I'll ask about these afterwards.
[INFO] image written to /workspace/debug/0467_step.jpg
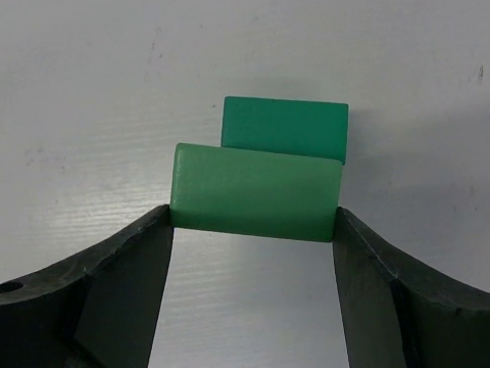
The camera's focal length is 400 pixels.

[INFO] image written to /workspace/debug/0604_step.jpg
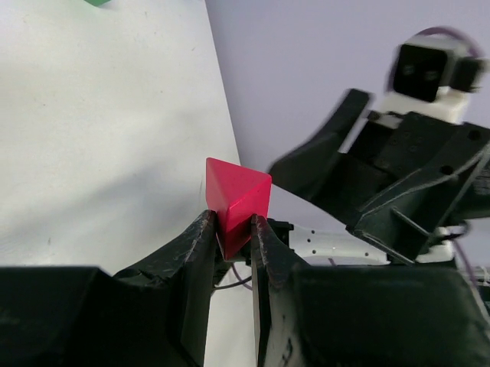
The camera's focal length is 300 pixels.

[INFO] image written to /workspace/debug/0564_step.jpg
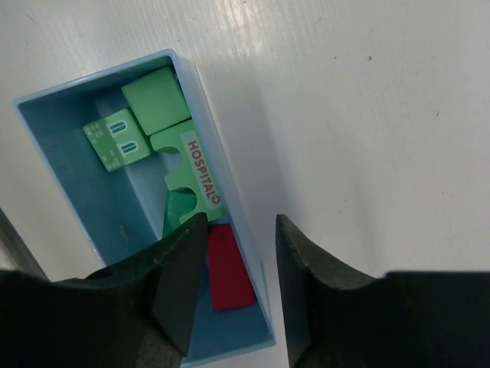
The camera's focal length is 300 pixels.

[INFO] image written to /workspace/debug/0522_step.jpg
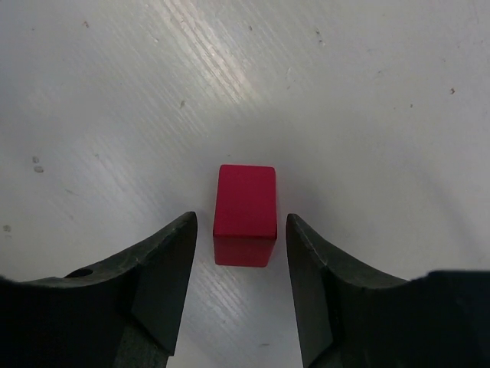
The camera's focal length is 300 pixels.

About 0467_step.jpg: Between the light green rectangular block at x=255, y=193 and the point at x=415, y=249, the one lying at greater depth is the point at x=415, y=249.
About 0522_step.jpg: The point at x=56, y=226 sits 0.162 m from the camera.
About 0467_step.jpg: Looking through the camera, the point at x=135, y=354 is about 0.112 m away.
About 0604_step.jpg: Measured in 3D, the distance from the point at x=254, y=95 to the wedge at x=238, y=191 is 0.671 m.
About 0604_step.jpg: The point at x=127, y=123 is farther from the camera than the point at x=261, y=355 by 0.380 m.
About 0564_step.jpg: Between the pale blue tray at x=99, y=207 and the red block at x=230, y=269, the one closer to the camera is the pale blue tray.
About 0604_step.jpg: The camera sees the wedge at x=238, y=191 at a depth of 0.138 m.
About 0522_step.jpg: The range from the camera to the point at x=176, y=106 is 0.153 m.
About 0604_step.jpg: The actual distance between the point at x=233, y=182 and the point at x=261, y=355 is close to 0.119 m.
